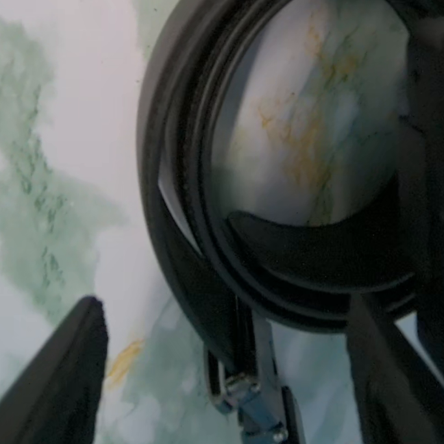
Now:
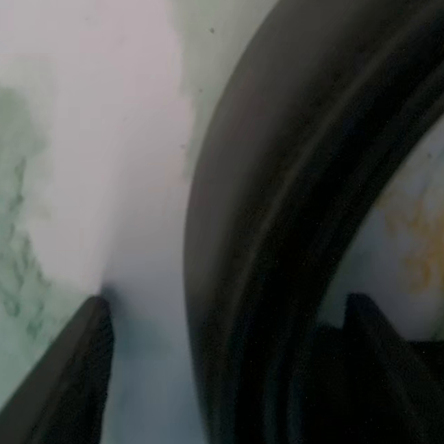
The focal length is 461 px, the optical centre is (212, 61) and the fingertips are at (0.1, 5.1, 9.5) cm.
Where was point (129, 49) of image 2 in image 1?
[105, 19]
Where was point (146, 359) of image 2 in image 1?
[113, 228]
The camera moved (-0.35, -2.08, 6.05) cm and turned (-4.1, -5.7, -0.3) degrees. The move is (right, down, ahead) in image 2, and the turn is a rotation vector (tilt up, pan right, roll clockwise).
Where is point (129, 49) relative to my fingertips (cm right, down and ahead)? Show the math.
In image 1: (105, 19)
Lens distortion: small
Without the rotation = (105, 19) rotated by (4.1, 5.7, 0.3) degrees = (152, -14)
Parallax in y = -14 - 49 = -63 px
Pixels from centre = -14 - 61 = -75 px
Depth = (focal length × move down - pixels from centre × move ahead) / parallax = (461 × (-2.08) - (-75) × 6.05) / (-63) = (-958.88 - (-453.75)) / (-63) = -505.13 / (-63) = 8.0 cm
Right of the camera = (x - centre x) × depth / focal length = (129 - 212) × 8.0 / 461 = -1.4 cm
Down from the camera = (y - centre y) × depth / focal length = (49 - 61) × 8.0 / 461 = -0.2 cm
From the fingertips = (right, down, depth) - fingertips = (-1.4, -0.2, 8.0) - (0.1, 5.1, 9.5) = (-1.5, -5.3, -1.5) cm
Would the fingertips close on that exact spot? no
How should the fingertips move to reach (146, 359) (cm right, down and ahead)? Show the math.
In image 1: (113, 228)
Lens distortion: small
Without the rotation = (113, 228) rotated by (4.1, 5.7, 0.3) degrees = (161, 189)
Parallax in y = 189 - 359 = -170 px
Pixels from centre = 189 - 61 = 128 px
Depth = (focal length × move down - pixels from centre × move ahead) / parallax = (461 × (-2.08) - 128 × 6.05) / (-170) = (-958.88 - 774.4) / (-170) = -1733.28 / (-170) = 10.2 cm
Right of the camera ≈ -1.5 cm
Down from the camera ≈ 6.2 cm
From the fingertips = (right, down, depth) - fingertips = (-1.5, 6.2, 10.2) - (0.1, 5.1, 9.5) = (-1.6, 1.1, 0.7) cm
Would the fingertips close on that exact spot? maybe
